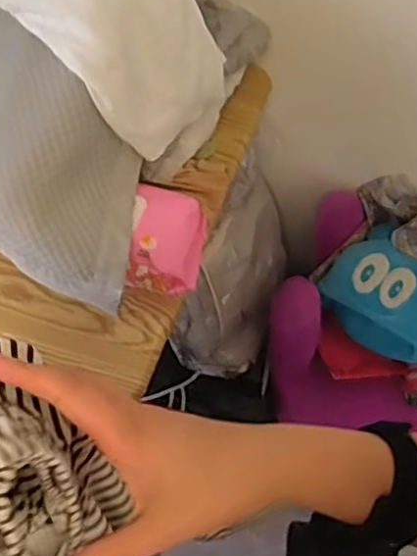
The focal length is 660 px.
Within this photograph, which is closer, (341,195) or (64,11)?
(64,11)

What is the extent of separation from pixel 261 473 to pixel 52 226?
48.0cm

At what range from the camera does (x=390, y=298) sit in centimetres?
114.5

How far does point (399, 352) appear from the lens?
1204mm

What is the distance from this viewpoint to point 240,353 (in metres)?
1.236

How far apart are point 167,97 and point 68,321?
306mm

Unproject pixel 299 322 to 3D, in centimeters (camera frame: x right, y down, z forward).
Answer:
(16.5, 8.1, 120.6)

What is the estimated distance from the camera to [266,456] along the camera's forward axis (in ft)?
1.222

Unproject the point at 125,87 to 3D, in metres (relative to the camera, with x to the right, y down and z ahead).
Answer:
(-0.096, -0.221, 0.779)

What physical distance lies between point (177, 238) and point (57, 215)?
146 mm

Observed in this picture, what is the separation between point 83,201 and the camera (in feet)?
2.555

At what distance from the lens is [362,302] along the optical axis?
116.2cm

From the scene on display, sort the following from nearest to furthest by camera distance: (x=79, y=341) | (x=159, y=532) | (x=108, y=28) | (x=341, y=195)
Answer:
(x=159, y=532)
(x=108, y=28)
(x=79, y=341)
(x=341, y=195)

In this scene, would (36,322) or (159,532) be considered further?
(36,322)

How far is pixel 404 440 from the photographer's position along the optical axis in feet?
1.289

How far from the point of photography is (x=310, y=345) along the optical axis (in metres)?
1.223

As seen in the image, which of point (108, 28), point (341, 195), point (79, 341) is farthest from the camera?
point (341, 195)

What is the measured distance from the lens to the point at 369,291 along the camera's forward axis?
1155mm

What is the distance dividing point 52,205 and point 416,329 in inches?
27.56

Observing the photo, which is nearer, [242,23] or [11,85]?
[11,85]

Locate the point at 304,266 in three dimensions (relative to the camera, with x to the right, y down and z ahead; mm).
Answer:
(208, -25, 1423)

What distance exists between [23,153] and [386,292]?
66.8 cm

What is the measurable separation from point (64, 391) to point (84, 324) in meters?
0.502
